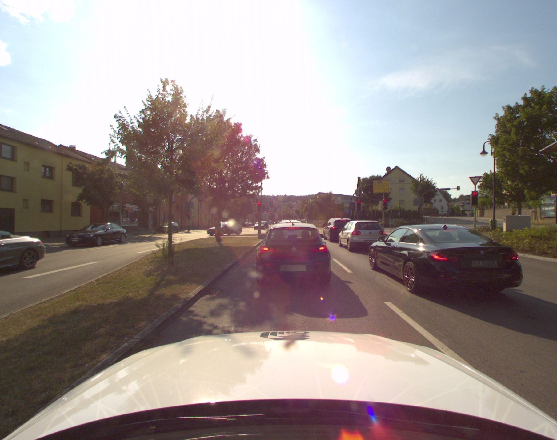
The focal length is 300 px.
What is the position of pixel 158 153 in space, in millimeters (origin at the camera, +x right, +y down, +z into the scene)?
(-3189, -1734, 7929)

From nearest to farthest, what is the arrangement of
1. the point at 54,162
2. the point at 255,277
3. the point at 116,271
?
the point at 255,277
the point at 116,271
the point at 54,162

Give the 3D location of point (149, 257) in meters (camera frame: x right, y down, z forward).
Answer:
(-5.06, 1.44, 11.73)

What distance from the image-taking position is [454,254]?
5321 mm

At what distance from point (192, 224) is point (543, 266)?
60558 millimetres

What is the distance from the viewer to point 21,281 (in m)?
7.76

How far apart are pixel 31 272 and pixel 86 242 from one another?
1027 cm

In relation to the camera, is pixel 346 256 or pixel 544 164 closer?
pixel 346 256

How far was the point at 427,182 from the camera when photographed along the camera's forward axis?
188 feet

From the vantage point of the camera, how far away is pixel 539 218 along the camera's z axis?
42.8 meters

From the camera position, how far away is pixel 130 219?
39218 mm

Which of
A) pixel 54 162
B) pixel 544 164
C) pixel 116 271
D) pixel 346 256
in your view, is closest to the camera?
pixel 116 271

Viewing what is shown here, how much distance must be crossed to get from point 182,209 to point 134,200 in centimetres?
2192

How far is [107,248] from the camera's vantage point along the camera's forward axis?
1738 cm

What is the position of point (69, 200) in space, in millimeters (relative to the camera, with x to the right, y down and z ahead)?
(-18798, -1730, 26888)

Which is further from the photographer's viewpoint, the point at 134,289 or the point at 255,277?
the point at 255,277

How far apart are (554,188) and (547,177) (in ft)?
3.05

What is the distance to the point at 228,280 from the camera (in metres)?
7.50

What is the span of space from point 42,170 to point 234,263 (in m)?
23.5

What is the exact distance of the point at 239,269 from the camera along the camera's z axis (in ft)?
30.1

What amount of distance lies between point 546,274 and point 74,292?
11198 millimetres

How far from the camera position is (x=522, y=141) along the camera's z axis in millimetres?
15104
